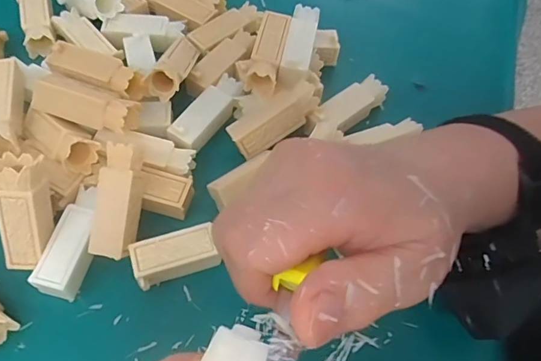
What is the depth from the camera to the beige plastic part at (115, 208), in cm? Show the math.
Opposite edges: (125, 144), (110, 258)
Real span across the line of sight ~ 6.5 cm
Span in the image = sqrt((125 - 110)**2 + (258 - 144)**2) = 115 px
Focal length ~ 460 px
Depth = focal length * real span / span in the image = 460 * 6.5 / 115 = 26.0 cm
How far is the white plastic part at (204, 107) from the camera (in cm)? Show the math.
Opposite edges: (238, 81), (177, 145)
Real span across the line of sight ~ 6.0 cm
Span in the image = sqrt((238 - 177)**2 + (145 - 81)**2) = 88 px
Depth = focal length * real span / span in the image = 460 * 6.0 / 88 = 31.4 cm
